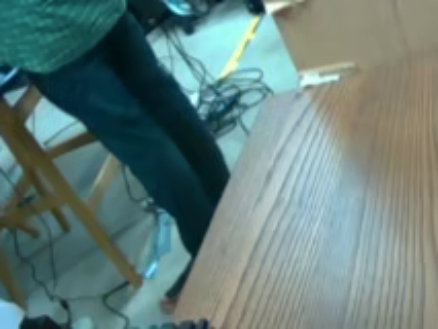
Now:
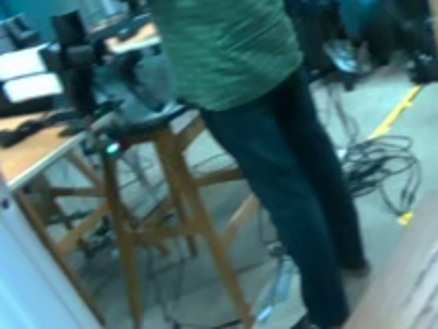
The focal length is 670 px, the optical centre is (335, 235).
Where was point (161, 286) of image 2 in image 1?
[37, 268]
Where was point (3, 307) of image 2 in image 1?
out of view
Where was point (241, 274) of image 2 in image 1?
[119, 237]
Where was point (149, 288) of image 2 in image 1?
[25, 274]
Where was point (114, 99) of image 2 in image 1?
out of view
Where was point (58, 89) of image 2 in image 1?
out of view
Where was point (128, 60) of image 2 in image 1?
out of view
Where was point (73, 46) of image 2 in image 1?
out of view
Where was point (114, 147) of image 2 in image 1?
out of view
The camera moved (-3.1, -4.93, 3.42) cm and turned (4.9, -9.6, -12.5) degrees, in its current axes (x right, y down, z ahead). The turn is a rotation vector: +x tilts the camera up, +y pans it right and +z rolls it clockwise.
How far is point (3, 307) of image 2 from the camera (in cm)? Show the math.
In image 1: out of view, so can't triangulate
Estimated depth ~ 31.3 cm
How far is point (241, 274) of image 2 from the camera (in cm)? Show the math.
In image 1: (119, 237)
Lens distortion: small
Without the rotation = (119, 237) rotated by (-4.9, 9.6, 12.5) degrees = (235, 260)
Parallax in y = 260 - 274 = -14 px
Pixels from centre = 260 - 235 = 25 px
Depth = (focal length * move down - pixels from centre * move ahead) / parallax = (670 * (-4.93) - 25 * 3.42) / (-14) = (-3303.1 - 85.5) / (-14) = -3388.6 / (-14) = 242.0 cm
